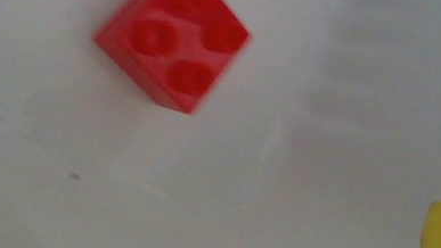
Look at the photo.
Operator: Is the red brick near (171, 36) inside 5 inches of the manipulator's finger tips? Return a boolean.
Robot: true
